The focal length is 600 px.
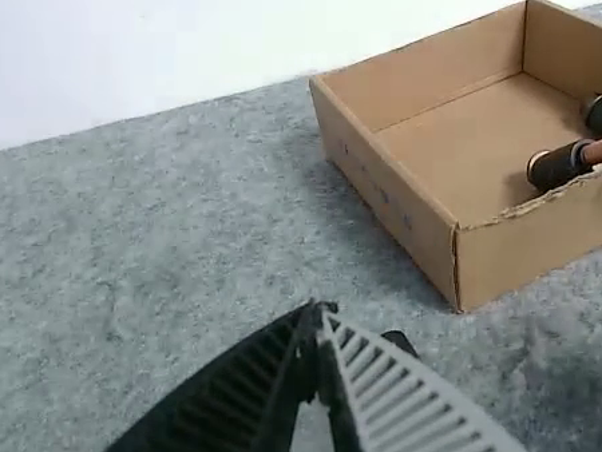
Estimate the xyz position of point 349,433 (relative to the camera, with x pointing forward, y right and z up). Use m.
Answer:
(0.096, 0.008, -0.033)

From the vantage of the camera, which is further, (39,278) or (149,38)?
(149,38)

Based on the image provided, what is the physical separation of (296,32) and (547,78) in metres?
0.18

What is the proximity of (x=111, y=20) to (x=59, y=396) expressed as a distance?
0.26 m

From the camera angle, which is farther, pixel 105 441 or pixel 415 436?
pixel 105 441

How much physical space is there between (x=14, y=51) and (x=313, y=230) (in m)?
0.26

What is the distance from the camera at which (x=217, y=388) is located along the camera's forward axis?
105 millimetres

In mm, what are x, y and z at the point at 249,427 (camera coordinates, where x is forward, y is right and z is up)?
(96, -8, -32)

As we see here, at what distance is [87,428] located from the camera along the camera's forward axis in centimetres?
25.3

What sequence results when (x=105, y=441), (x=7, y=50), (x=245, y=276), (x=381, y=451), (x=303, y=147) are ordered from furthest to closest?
(x=7, y=50) > (x=303, y=147) > (x=245, y=276) > (x=105, y=441) > (x=381, y=451)

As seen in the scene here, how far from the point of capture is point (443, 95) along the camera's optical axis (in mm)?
370

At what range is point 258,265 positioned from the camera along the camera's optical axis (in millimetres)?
305

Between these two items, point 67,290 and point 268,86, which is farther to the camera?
point 268,86

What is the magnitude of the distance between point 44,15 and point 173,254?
8.01 inches

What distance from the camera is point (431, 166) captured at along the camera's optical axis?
1.085 feet

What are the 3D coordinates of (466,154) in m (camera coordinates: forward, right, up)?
(0.332, 0.093, 0.040)

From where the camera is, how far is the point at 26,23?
41.6 centimetres

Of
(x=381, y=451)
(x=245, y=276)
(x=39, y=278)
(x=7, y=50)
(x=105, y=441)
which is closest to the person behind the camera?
(x=381, y=451)

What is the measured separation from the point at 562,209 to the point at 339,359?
0.504 feet

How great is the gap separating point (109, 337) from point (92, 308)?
25 mm

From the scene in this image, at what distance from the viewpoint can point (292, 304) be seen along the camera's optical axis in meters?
0.28

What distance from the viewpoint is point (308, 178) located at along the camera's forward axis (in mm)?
353

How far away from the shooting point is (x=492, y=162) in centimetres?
32.1
